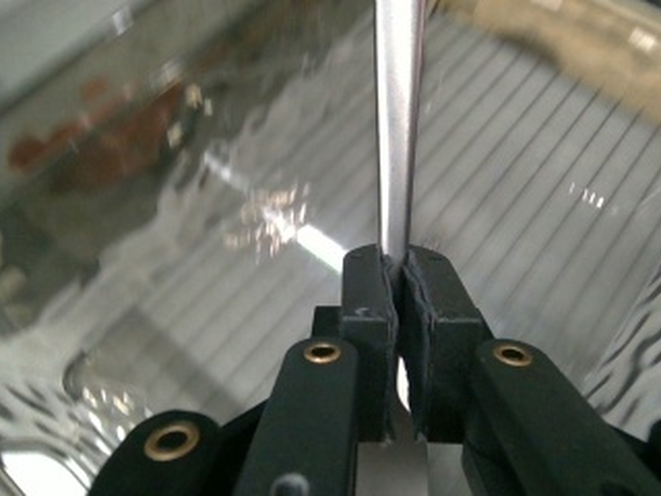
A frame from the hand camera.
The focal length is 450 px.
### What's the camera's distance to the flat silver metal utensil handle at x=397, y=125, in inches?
3.2 inches

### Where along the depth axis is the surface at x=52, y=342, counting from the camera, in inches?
6.7 inches

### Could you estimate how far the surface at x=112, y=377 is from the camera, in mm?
164 millimetres

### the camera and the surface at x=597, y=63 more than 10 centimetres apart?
yes

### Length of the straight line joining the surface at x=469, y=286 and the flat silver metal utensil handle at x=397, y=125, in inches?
4.2 inches

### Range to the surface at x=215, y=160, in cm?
17.9 centimetres

